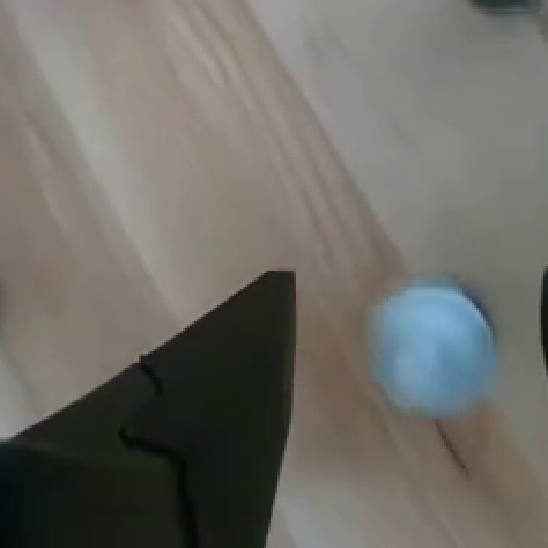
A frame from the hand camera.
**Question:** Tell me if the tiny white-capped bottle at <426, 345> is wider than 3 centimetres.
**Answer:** no

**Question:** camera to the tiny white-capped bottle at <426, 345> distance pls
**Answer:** about 0.094 metres

